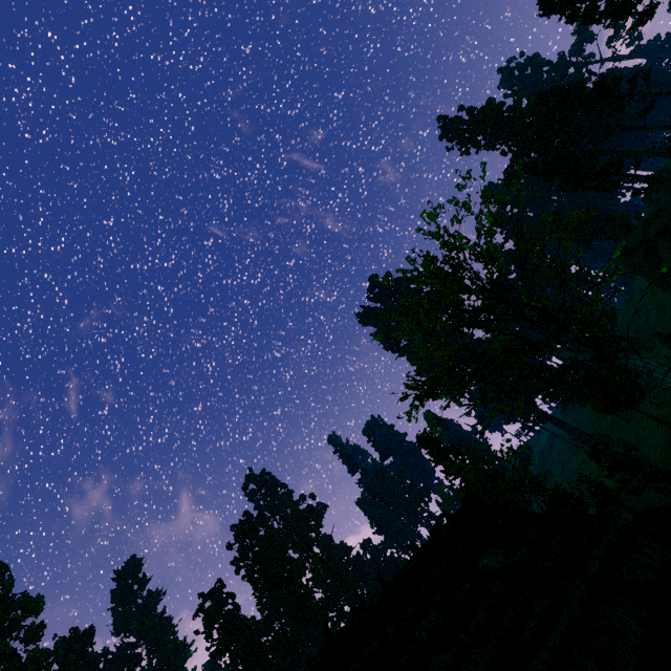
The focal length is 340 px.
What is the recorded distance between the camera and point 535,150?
60625 mm

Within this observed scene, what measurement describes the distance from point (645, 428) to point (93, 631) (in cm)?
11846

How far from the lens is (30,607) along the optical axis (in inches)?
1789

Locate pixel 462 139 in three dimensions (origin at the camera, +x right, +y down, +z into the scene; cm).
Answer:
(2584, -3967, 6806)

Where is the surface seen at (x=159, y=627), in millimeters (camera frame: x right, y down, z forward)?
(-39618, 65872, 75688)

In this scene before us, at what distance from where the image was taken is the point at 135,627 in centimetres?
7562

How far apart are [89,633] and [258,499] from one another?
4907cm

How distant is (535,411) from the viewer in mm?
68562

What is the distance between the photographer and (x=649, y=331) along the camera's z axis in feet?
180

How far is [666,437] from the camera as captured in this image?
35062 mm

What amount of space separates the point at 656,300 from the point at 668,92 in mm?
33012

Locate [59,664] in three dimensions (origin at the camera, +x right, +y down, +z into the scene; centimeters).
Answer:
(-5862, 6974, 7119)

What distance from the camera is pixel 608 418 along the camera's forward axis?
215 feet

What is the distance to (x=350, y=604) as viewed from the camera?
217 ft

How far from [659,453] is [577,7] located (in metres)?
48.7

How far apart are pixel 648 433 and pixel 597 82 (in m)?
46.8

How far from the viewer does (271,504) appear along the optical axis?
74062 millimetres
